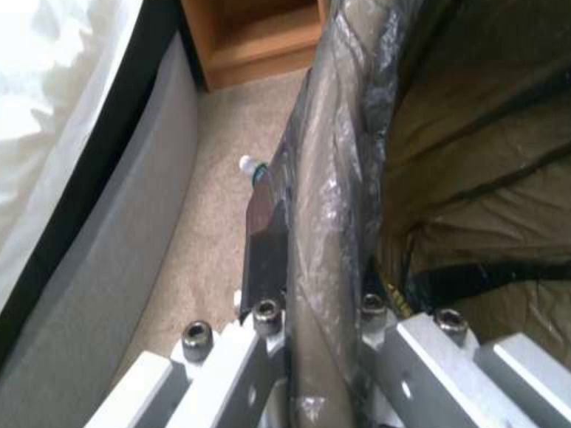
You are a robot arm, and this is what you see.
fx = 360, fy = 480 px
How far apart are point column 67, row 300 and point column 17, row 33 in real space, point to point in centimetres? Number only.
28.0
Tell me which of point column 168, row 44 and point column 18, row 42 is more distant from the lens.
point column 168, row 44
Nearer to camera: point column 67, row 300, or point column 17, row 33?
point column 17, row 33
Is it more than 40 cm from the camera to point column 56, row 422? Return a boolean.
True
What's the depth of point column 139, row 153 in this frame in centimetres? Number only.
66.4
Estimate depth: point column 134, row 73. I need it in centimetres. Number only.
68.5
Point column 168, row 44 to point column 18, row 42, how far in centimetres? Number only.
42.3
